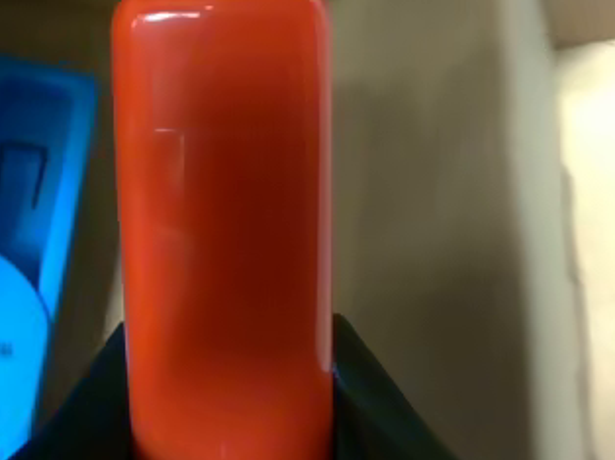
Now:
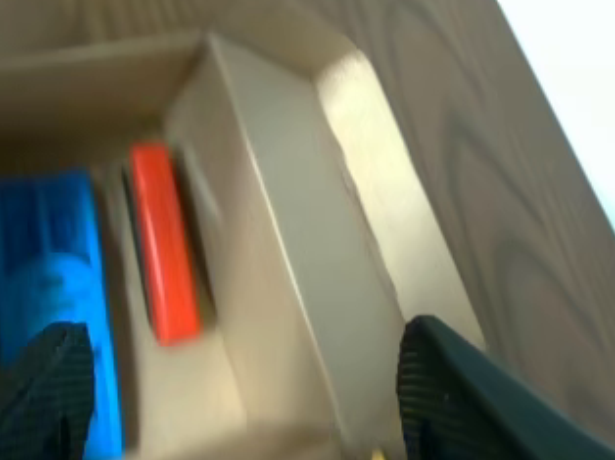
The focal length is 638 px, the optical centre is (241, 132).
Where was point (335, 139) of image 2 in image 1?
[565, 178]
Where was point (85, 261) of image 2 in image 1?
[28, 269]
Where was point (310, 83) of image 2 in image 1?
[555, 65]
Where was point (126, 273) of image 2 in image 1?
[112, 303]
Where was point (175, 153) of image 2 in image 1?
hidden
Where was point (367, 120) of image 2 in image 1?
out of view
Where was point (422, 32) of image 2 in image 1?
out of view
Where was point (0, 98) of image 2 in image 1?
out of view
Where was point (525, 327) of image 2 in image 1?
out of view
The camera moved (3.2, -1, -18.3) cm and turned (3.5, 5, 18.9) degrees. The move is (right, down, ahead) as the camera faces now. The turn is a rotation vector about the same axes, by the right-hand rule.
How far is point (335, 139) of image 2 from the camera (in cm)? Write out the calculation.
Match in image 1: (565, 178)
Lens distortion: small
With the camera's turn undone = (565, 178) rotated by (-3.5, -5, -18.9) degrees = (503, 119)
Disparity in x = 503 - 335 = 168 px
Pixels from centre = 503 - 241 = 262 px
Depth = (focal length * move right - pixels from centre * move ahead) / disparity = (638 * 3.2 - 262 * (-18.3)) / 168 = (2041.6 - (-4794.6)) / 168 = 6836.2 / 168 = 40.7 cm
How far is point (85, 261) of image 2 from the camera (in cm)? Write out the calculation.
Match in image 1: (28, 269)
Lens distortion: small
With the camera's turn undone = (28, 269) rotated by (-3.5, -5, -18.9) degrees = (27, 389)
Disparity in y = 389 - 261 = 128 px
Pixels from centre = 389 - 132 = 257 px
Depth = (focal length * move down - pixels from centre * move ahead) / disparity = (638 * (-1) - 257 * (-18.3)) / 128 = (-638 - (-4703.1)) / 128 = 4065.1 / 128 = 31.8 cm
